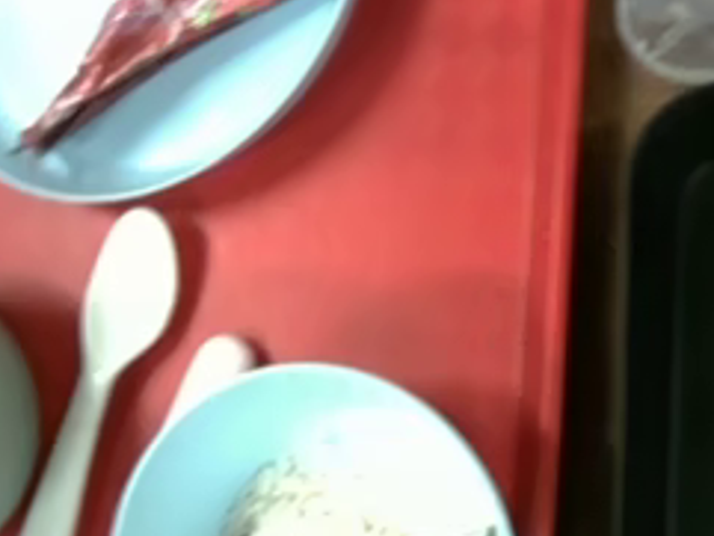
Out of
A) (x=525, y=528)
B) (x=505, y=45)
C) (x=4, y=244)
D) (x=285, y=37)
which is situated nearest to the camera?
(x=525, y=528)

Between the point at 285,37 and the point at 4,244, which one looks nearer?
the point at 285,37

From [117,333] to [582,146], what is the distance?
0.165 m

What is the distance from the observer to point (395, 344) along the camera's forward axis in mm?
302

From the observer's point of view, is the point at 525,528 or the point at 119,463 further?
the point at 119,463

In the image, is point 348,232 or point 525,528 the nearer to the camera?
point 525,528

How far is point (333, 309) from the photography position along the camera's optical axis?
12.27 inches

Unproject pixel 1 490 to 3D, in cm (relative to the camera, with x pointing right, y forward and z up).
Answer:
(-11.4, 32.6, -7.3)

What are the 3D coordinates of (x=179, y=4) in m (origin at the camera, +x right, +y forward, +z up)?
(-0.058, 0.338, 0.088)

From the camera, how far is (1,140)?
35.9cm

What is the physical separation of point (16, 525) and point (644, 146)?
0.250 meters

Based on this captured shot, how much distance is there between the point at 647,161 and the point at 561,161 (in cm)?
3.3

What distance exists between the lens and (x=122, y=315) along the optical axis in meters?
0.333

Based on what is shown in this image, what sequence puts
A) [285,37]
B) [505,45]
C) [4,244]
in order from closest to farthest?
1. [505,45]
2. [285,37]
3. [4,244]

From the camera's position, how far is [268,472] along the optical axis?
0.304 m

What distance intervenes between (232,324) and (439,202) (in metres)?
0.081

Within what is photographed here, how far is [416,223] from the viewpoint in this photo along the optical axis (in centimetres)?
30.4

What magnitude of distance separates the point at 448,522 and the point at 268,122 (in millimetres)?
137

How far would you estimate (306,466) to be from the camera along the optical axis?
30.0cm

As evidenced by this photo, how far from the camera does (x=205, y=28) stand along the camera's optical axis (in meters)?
0.332

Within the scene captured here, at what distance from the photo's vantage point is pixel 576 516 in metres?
0.273

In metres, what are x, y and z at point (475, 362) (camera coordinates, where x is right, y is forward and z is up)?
(0.037, 0.290, -0.029)

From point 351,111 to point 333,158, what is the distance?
0.054ft
